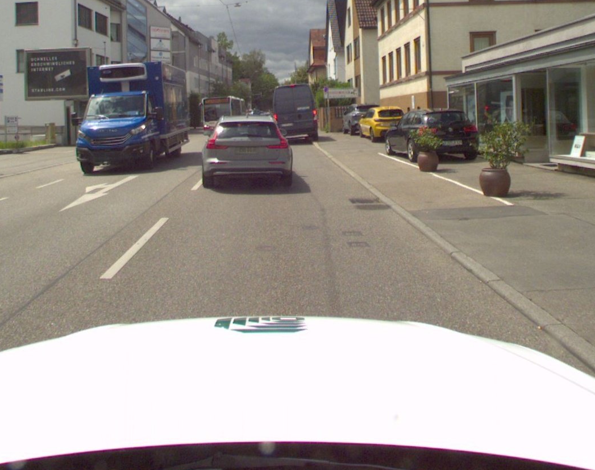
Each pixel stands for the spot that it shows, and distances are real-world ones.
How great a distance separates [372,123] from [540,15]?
8.37m

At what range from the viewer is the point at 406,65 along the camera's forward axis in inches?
1037

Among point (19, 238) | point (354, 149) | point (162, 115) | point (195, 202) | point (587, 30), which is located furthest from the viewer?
point (354, 149)

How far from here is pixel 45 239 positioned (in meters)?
6.75

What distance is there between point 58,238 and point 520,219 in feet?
19.5

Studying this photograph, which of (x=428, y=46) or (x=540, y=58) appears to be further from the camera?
(x=428, y=46)

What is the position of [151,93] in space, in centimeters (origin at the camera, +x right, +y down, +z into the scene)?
(-441, -411, 1571)

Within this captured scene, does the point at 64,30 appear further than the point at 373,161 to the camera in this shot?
Yes

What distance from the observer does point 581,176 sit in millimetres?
11059

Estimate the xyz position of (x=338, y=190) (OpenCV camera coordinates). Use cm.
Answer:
(75, -90, 1098)

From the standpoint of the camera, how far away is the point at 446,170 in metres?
12.9

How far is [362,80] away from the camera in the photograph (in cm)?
3888

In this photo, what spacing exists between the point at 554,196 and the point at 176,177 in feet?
26.1

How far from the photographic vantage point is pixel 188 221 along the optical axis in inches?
310

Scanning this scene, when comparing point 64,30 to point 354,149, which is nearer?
point 354,149

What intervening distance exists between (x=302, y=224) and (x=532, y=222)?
291 centimetres

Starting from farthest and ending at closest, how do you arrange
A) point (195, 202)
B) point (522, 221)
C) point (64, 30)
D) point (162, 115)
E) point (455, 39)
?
point (64, 30)
point (455, 39)
point (162, 115)
point (195, 202)
point (522, 221)

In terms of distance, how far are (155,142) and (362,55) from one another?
1020 inches

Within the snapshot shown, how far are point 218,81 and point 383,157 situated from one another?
6381 centimetres

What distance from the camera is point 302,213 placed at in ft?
27.6

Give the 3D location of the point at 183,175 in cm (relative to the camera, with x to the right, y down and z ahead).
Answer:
(-284, -145, 1342)

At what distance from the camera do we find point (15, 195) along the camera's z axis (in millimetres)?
10754

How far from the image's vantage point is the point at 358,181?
1230cm
